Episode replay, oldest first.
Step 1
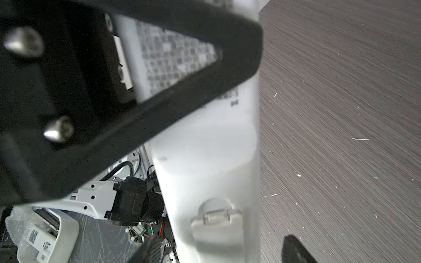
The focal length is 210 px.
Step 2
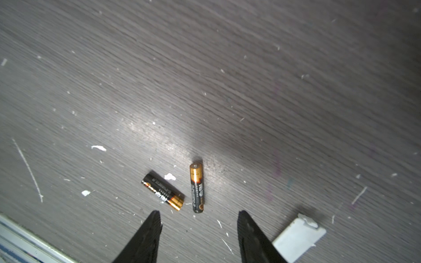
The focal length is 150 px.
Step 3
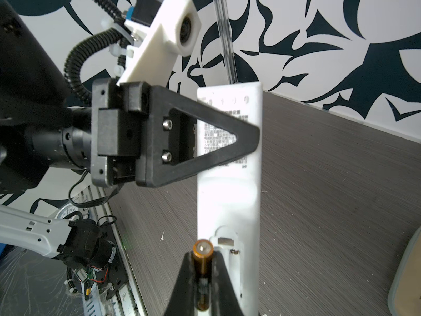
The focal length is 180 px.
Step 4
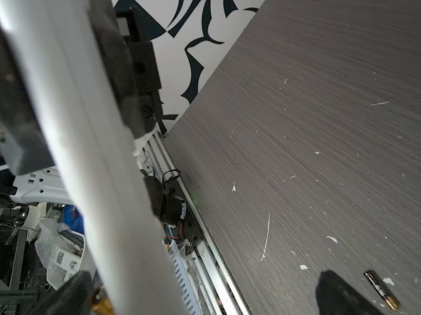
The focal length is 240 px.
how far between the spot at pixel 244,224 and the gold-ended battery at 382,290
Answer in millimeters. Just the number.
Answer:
225
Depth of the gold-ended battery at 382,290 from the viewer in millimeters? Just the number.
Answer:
304
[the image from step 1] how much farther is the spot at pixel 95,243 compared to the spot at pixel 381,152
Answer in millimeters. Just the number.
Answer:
316
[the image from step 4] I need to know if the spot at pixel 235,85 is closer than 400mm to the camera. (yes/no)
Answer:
No
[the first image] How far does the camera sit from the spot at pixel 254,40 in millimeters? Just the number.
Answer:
66
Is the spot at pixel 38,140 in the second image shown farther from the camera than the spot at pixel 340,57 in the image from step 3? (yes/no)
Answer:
No
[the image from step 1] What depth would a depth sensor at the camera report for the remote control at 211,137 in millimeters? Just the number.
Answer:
84
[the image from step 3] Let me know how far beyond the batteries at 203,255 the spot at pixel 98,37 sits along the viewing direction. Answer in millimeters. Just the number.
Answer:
55
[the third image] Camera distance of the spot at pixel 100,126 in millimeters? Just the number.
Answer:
105
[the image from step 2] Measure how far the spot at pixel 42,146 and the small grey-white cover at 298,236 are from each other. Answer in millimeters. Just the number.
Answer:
263
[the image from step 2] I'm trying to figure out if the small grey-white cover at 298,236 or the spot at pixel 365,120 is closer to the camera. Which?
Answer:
spot at pixel 365,120
